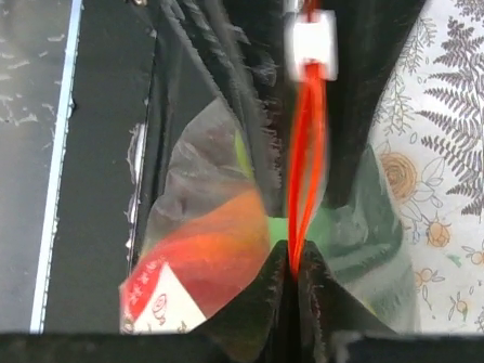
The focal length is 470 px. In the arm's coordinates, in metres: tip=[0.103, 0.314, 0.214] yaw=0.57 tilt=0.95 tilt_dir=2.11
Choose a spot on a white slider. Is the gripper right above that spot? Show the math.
White slider: at (310, 41)
Where the gripper would land: (291, 237)
Error right in the image ≈ 0.002 m
Error up in the image ≈ 0.050 m
Image right, in the arm's axes = (cos(yaw), sin(yaw)) = (cos(0.57), sin(0.57)) = (0.842, 0.540)
Image up, in the arm's axes = (-sin(yaw), cos(yaw)) = (-0.540, 0.842)
Move = error right × image right + error up × image up = 0.002 × (0.842, 0.540) + 0.050 × (-0.540, 0.842) = (-0.025, 0.043) m
Goal = tip + move = (0.103, 0.314) + (-0.025, 0.043) = (0.078, 0.357) m
Length of the move = √((-0.025)² + 0.043²) = 0.050 m
Lined up (within 0.02 m)? 0.050 ≥ 0.02, so no
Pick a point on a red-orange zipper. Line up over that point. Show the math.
Red-orange zipper: at (305, 159)
Where the gripper would land: (291, 237)
Error right in the image ≈ 0.002 m
Error up in the image ≈ 0.025 m
Image right, in the arm's axes = (cos(yaw), sin(yaw)) = (cos(0.57), sin(0.57)) = (0.842, 0.540)
Image up, in the arm's axes = (-sin(yaw), cos(yaw)) = (-0.540, 0.842)
Move = error right × image right + error up × image up = 0.002 × (0.842, 0.540) + 0.025 × (-0.540, 0.842) = (-0.012, 0.022) m
Goal = tip + move = (0.103, 0.314) + (-0.012, 0.022) = (0.091, 0.336) m
Length of the move = √((-0.012)² + 0.022²) = 0.025 m
Already lined up (within 0.02 m)? 0.025 ≥ 0.02, so no
